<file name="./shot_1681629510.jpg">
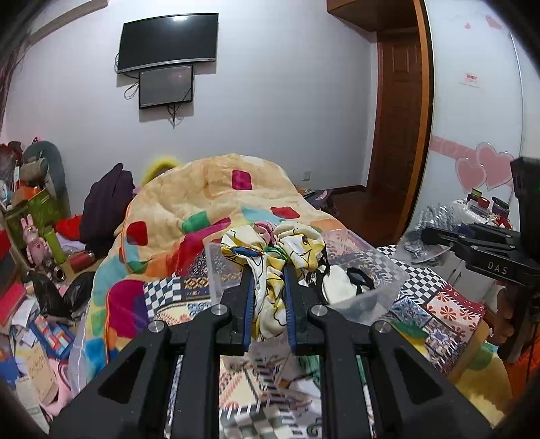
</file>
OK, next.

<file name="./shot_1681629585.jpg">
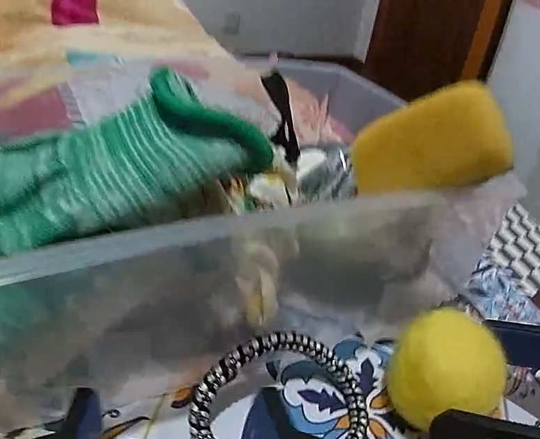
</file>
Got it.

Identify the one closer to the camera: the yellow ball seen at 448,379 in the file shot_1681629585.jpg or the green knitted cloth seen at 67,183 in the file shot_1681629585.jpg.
The green knitted cloth

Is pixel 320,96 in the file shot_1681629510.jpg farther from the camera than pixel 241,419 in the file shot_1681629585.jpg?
Yes

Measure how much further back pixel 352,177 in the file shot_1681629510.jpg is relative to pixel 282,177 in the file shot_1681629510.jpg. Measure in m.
1.32 m

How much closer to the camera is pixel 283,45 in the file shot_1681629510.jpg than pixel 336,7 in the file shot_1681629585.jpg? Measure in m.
0.78 m

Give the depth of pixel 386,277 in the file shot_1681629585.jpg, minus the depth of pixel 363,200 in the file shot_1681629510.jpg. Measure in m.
-2.04 m

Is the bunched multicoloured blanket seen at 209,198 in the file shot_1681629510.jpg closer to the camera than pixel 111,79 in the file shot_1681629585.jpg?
No

